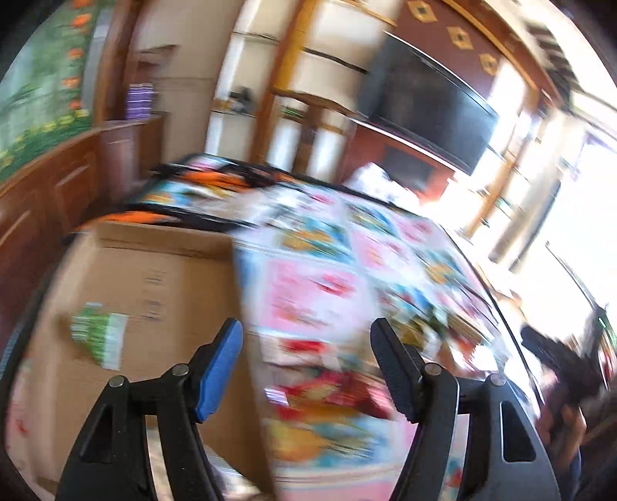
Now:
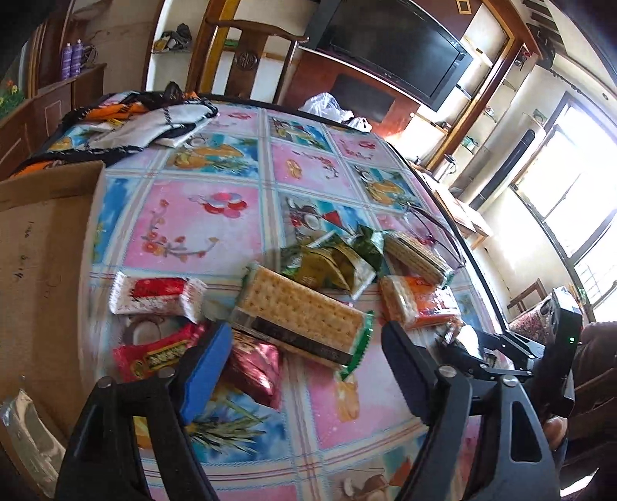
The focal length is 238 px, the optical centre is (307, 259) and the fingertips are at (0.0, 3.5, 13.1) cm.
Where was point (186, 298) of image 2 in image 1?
[323, 354]
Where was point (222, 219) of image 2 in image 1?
[334, 296]
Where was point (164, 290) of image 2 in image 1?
[307, 348]
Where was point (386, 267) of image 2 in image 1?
[448, 335]
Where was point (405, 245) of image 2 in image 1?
[459, 318]
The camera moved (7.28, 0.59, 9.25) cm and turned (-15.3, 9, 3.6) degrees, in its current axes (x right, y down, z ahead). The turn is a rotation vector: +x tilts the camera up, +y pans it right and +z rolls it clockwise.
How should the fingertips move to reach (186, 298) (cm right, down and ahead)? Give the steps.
Same point in image 1: (323, 354)
Lens distortion: too large to triangulate
Estimated depth: about 14.5 cm
Right of the camera: about -8.2 cm
Down from the camera: about 2.6 cm
Offset = (right, down, depth) - fingertips = (-8.2, 2.6, 14.5) - (0.0, 3.5, 13.1) = (-8.2, -0.9, 1.4) cm
Between the fingers? no
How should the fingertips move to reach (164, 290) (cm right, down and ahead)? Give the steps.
Same point in image 1: (307, 348)
Lens distortion: too large to triangulate
Estimated depth: about 14.0 cm
Right of the camera: about -9.8 cm
Down from the camera: about 2.1 cm
Offset = (right, down, depth) - fingertips = (-9.8, 2.1, 14.0) - (0.0, 3.5, 13.1) = (-9.8, -1.4, 0.9) cm
Between the fingers? no
